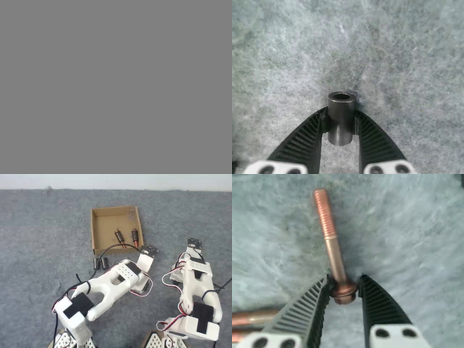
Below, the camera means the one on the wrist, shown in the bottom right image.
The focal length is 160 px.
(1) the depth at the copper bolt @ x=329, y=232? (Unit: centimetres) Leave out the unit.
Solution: 11.1
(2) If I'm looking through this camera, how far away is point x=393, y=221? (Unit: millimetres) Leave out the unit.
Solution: 119
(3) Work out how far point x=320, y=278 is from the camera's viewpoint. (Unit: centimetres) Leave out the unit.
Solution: 13.6
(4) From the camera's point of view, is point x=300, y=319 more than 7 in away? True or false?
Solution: false
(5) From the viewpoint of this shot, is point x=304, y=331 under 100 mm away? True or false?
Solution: true
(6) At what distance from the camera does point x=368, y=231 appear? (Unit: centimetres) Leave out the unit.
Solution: 12.2
